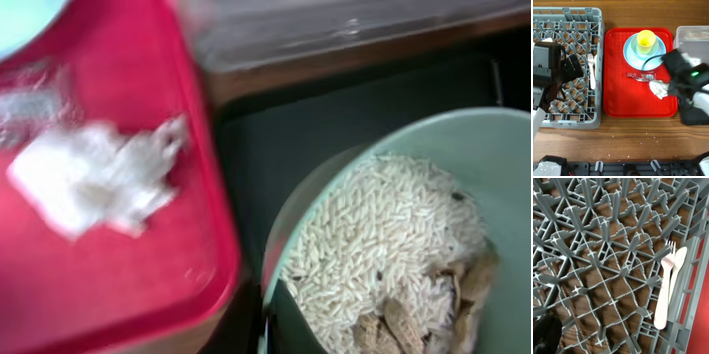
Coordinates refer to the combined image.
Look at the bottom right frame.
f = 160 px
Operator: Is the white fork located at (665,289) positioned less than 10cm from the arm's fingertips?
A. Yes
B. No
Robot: B
